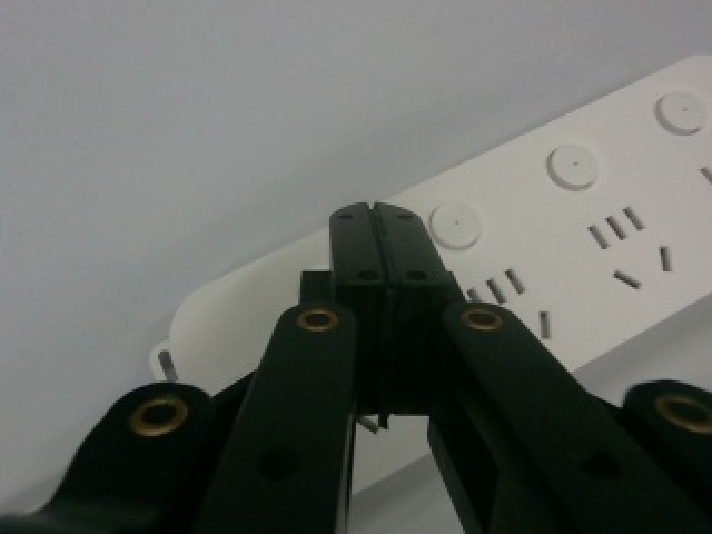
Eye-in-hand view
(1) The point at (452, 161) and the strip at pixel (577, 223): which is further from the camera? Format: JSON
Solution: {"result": "point at (452, 161)"}
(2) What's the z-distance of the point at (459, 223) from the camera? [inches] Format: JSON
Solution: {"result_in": 5.6}
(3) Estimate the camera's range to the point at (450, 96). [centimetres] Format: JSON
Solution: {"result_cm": 19.5}
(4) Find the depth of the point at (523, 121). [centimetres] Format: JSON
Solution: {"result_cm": 19.2}
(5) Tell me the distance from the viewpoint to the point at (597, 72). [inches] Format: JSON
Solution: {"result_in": 7.9}
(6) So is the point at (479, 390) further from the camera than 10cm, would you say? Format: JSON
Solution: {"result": false}
